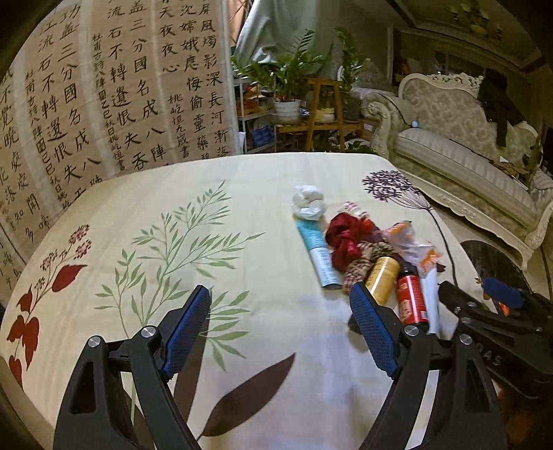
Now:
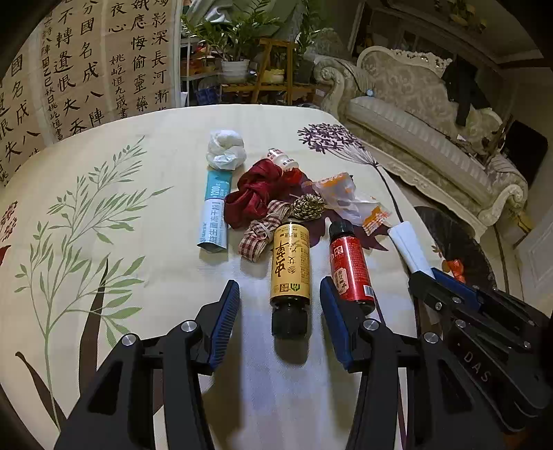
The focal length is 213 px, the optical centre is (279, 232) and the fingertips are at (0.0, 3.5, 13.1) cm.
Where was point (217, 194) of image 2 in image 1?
[318, 243]
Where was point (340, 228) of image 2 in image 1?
[404, 269]
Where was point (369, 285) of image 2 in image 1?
[425, 311]
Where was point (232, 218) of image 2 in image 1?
[339, 263]
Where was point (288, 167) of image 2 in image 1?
[363, 219]
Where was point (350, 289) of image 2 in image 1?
[412, 315]
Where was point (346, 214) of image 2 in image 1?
[408, 256]
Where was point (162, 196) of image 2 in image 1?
[257, 240]
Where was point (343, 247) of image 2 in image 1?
[406, 284]
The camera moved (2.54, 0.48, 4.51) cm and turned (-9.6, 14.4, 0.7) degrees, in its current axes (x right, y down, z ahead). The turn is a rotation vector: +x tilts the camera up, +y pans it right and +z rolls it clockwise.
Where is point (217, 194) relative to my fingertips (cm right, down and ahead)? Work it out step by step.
In image 1: (318, 243)
Lens distortion: too large to triangulate
Depth ≈ 16.7 cm
Right of the camera ≈ -5.0 cm
Down from the camera ≈ -3.1 cm
Offset = (right, down, depth) − fingertips = (-5.0, -3.1, 16.7) − (0.0, 3.5, 13.1) = (-5.0, -6.6, 3.6) cm
Between the fingers? no
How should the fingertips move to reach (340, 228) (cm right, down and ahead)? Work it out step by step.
In image 1: (404, 269)
Lens distortion: too large to triangulate
Depth ≈ 14.9 cm
Right of the camera = (x − centre x) × depth ÷ focal length = (340 − 279) × 14.9 ÷ 213 = 4.3 cm
Down from the camera = (y − centre y) × depth ÷ focal length = (228 − 232) × 14.9 ÷ 213 = -0.3 cm
Offset = (right, down, depth) − fingertips = (4.3, -0.3, 14.9) − (0.0, 3.5, 13.1) = (4.3, -3.8, 1.8) cm
Between the fingers? no
